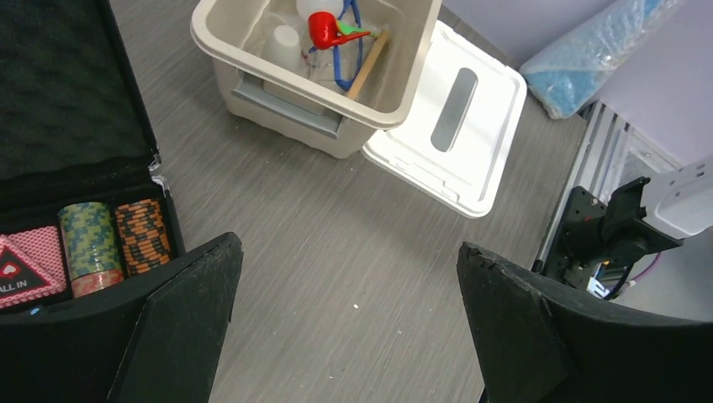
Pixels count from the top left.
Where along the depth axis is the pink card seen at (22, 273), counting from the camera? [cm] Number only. 32.6
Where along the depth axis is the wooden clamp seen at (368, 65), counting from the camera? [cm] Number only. 49.9
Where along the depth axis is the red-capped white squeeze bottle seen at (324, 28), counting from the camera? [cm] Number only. 43.9
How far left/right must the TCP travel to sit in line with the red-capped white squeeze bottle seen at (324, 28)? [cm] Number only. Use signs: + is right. -3.5
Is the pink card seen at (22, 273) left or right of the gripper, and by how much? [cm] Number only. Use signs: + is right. -29.9
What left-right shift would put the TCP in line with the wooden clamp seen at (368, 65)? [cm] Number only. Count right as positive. 2.1
